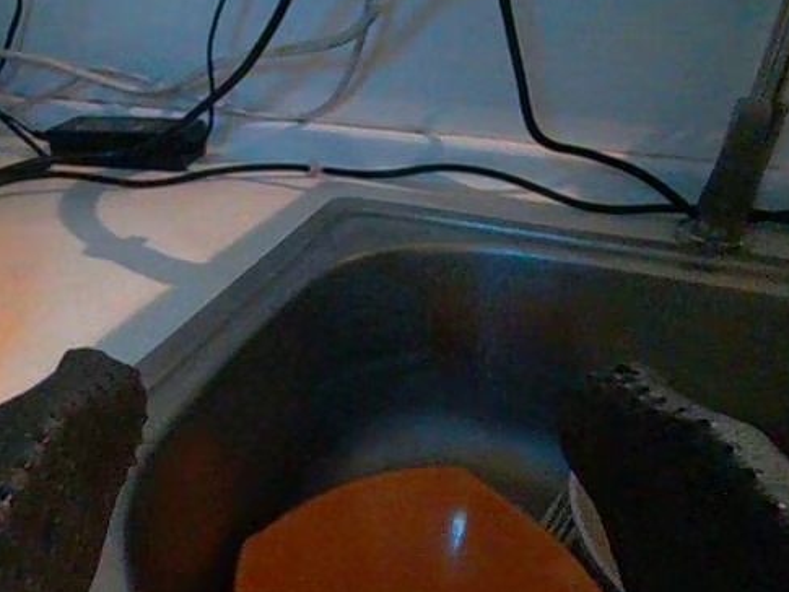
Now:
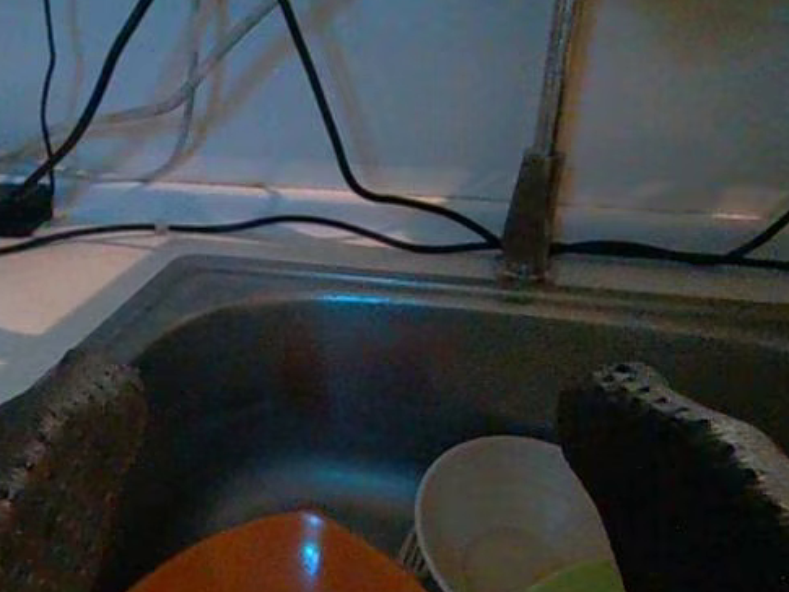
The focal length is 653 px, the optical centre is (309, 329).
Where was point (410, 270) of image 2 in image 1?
[581, 229]
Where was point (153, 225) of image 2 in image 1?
[307, 166]
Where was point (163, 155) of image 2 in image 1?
[323, 95]
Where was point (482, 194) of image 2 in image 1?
[670, 151]
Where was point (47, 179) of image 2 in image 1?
[207, 115]
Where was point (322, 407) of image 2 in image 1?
[471, 365]
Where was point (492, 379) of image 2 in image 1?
[665, 352]
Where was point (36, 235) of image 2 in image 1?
[191, 169]
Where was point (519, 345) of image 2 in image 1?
[704, 318]
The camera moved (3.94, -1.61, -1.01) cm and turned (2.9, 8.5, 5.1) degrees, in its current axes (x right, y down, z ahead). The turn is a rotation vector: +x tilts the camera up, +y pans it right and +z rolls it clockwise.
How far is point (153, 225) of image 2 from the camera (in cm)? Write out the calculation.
In image 1: (307, 166)
Lens distortion: small
Without the rotation = (307, 166) rotated by (-2.9, -8.5, -5.1) degrees = (197, 204)
Disparity in x = 197 - 153 = 44 px
Pixels from centre = 197 - 309 = -112 px
Depth = (focal length * move right - pixels from centre * move ahead) / disparity = (653 * 3.94 - (-112) * (-1.01)) / 44 = (2572.82 - 113.12) / 44 = 2459.7 / 44 = 55.9 cm
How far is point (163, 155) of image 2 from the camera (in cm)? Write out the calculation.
In image 1: (323, 95)
Lens distortion: small
Without the rotation = (323, 95) rotated by (-2.9, -8.5, -5.1) degrees = (207, 134)
Disparity in x = 207 - 163 = 44 px
Pixels from centre = 207 - 309 = -102 px
Depth = (focal length * move right - pixels from centre * move ahead) / disparity = (653 * 3.94 - (-102) * (-1.01)) / 44 = (2572.82 - 103.02) / 44 = 2469.8 / 44 = 56.1 cm
